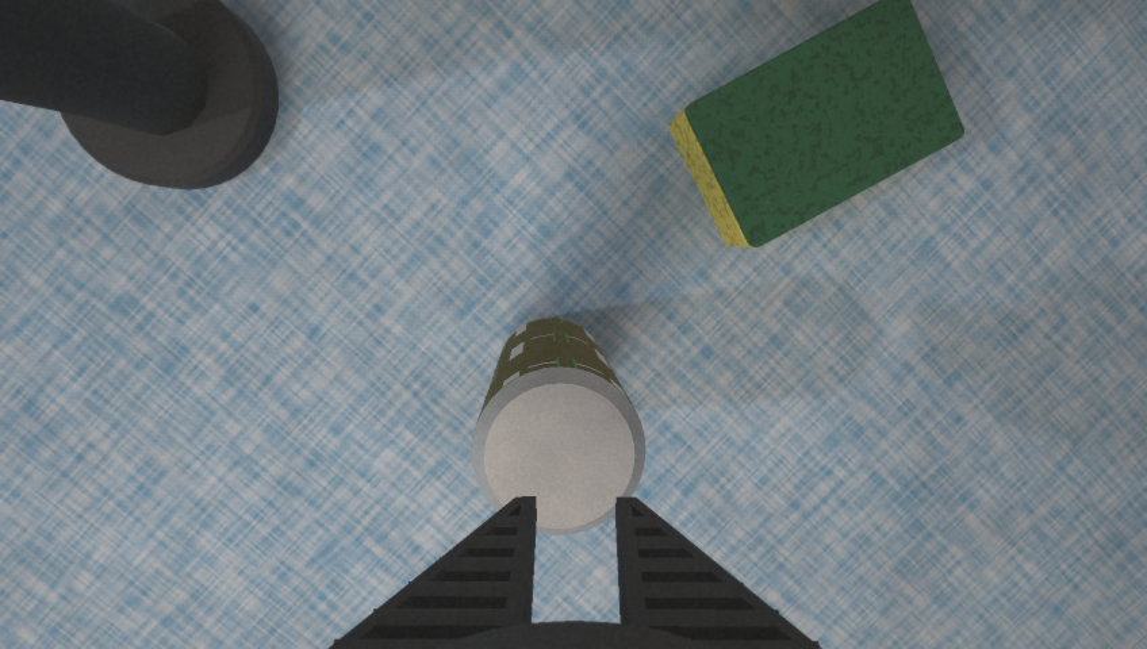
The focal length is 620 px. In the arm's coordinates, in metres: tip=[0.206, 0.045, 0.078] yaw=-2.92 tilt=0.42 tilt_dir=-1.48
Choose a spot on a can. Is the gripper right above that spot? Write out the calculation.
Can: pixel (557, 429)
Going straight down, the gripper lands at: (566, 442)
Gap right in the image ≈ -0.002 m
Gap up in the image ≈ 0.004 m
Image right, in the arm's axes = (cos(yaw), sin(yaw)) = (cos(-2.92), sin(-2.92)) = (-0.976, -0.220)
Image up, in the arm's axes = (-sin(yaw), cos(yaw)) = (0.220, -0.976)
Move = gap right · image right + gap up · image up = -0.002 · (-0.976, -0.220) + 0.004 · (0.220, -0.976) = (0.003, -0.003) m
New position = tip + move = (0.206, 0.045) + (0.003, -0.003) = (0.209, 0.042) m
Length of the move = √(0.003² + (-0.003)²) = 0.004 m
Lined up (within 0.02 m)? 0.004 < 0.02, so yes
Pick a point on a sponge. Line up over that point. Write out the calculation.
Sponge: pixel (817, 125)
Going straight down, the gripper lands at: (566, 442)
Gap right in the image ≈ 0.113 m
Gap up in the image ≈ 0.110 m
Image right, in the arm's axes = (cos(yaw), sin(yaw)) = (cos(-2.92), sin(-2.92)) = (-0.976, -0.220)
Image up, in the arm's axes = (-sin(yaw), cos(yaw)) = (0.220, -0.976)
Move = gap right · image right + gap up · image up = 0.113 · (-0.976, -0.220) + 0.110 · (0.220, -0.976) = (-0.086, -0.132) m
New position = tip + move = (0.206, 0.045) + (-0.086, -0.132) = (0.120, -0.087) m
Length of the move = √((-0.086)² + (-0.132)²) = 0.158 m
Lined up already (within 0.02 m)? 0.158 ≥ 0.02, so no
